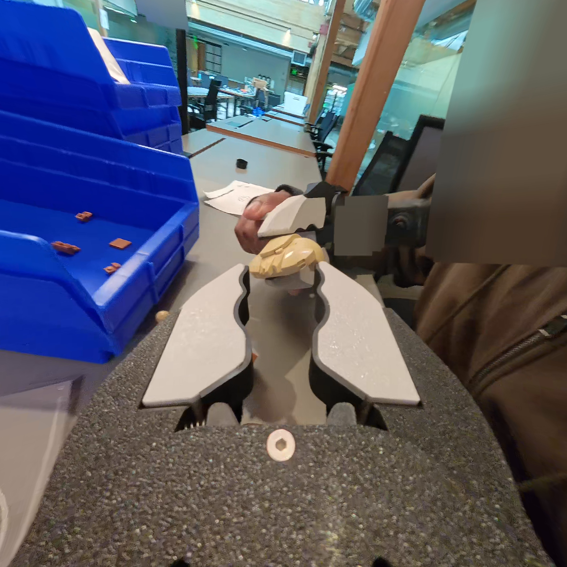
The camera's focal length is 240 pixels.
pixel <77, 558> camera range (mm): 37
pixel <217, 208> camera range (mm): 489
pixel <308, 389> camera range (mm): 228
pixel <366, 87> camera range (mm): 1356
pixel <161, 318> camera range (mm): 187
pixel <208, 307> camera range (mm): 94
